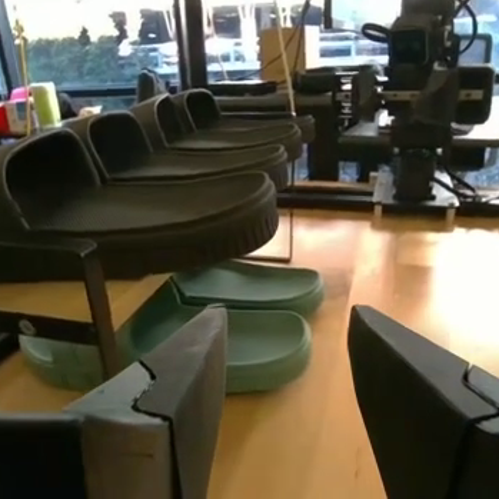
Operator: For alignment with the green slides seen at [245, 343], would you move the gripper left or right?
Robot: left
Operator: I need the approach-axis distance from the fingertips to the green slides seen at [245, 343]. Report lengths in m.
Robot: 0.239 m
